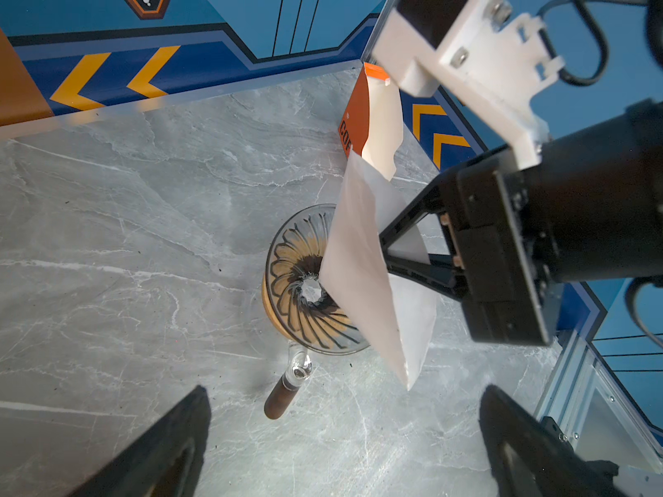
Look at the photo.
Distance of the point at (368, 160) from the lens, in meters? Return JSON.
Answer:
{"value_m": 0.44}
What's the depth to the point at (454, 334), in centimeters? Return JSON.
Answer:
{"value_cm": 46}
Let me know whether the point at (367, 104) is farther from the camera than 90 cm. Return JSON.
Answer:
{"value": false}
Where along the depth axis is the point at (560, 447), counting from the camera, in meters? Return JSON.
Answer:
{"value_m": 0.06}
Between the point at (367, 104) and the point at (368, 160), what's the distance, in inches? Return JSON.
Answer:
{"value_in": 3}
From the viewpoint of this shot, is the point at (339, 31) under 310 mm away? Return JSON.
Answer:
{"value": false}
